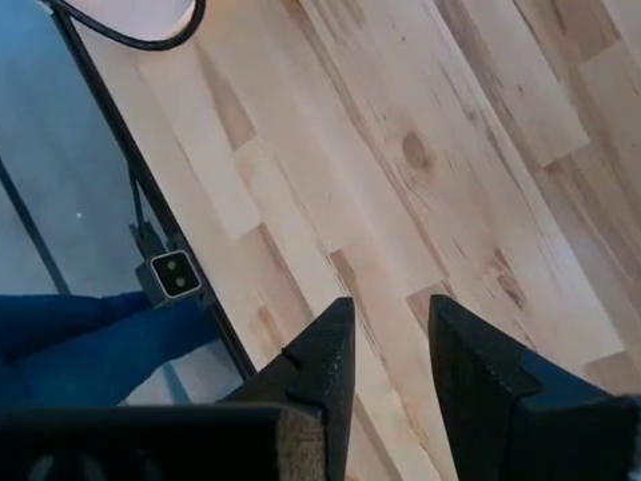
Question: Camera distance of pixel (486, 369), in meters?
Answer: About 0.067 meters.

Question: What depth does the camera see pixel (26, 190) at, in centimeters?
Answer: About 185.7 centimeters.

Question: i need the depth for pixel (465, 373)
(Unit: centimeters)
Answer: About 7.7 centimeters.

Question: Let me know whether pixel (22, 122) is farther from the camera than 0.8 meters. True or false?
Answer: True.

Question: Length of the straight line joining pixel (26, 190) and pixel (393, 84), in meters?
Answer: About 1.979 meters.

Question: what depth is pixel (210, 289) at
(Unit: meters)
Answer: About 0.454 meters.

